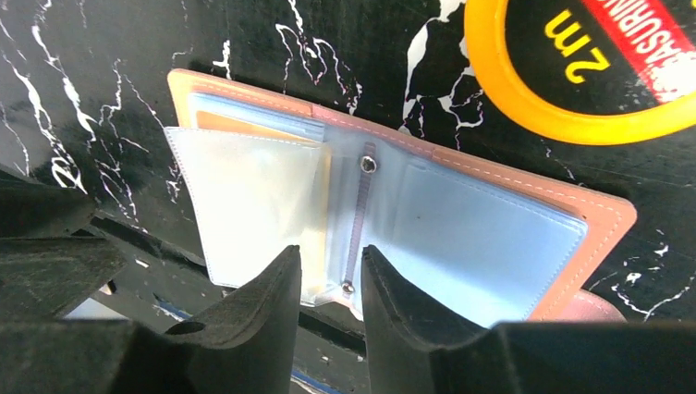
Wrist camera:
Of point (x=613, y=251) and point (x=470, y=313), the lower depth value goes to point (x=613, y=251).
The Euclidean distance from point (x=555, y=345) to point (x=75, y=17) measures 195 mm.
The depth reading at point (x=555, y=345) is 33 mm.
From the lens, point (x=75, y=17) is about 156 mm away.
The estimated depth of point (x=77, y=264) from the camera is 123 mm.
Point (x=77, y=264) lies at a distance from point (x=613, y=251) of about 169 mm.
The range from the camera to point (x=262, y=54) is 133 mm.
